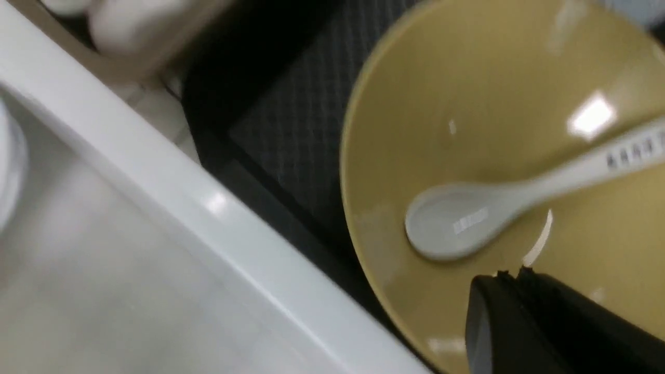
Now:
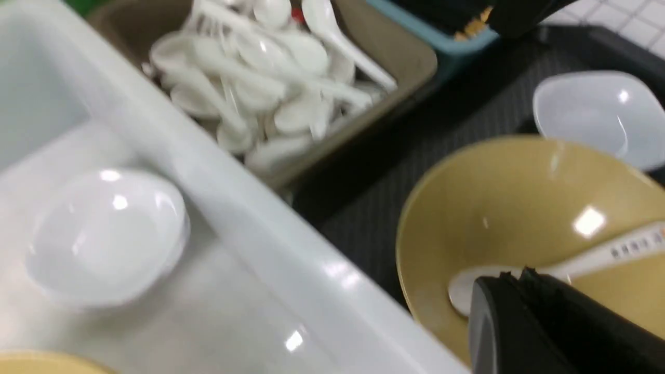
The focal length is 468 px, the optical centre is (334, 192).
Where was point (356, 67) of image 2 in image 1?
out of view
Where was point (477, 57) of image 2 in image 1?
out of view
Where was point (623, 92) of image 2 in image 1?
out of view
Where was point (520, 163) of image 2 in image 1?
[507, 39]
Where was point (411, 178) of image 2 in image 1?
[358, 59]
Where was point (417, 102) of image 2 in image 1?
out of view
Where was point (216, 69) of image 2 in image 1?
out of view
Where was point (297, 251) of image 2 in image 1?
[193, 215]
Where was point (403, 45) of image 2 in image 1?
out of view
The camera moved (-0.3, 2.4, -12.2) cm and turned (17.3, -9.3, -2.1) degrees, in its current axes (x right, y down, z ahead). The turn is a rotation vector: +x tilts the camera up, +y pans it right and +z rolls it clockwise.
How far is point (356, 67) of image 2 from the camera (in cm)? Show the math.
Match in image 1: out of view, so can't triangulate
Estimated depth ~ 49.8 cm
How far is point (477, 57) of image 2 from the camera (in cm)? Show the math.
Match in image 1: out of view, so can't triangulate
Estimated depth ~ 53.2 cm
